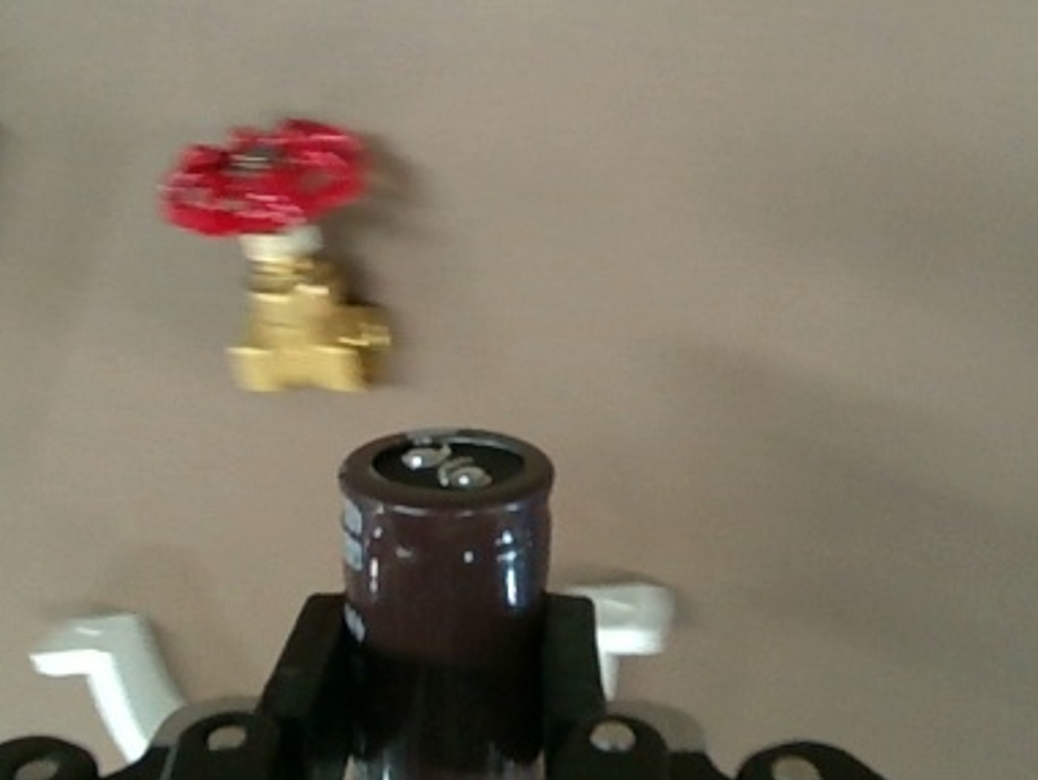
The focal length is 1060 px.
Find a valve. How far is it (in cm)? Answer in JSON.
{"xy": [259, 188], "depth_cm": 25.8}
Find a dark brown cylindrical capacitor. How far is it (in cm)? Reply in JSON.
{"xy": [444, 506], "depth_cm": 13.8}
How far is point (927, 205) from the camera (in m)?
0.26
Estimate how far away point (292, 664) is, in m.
0.14
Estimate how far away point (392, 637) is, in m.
0.14
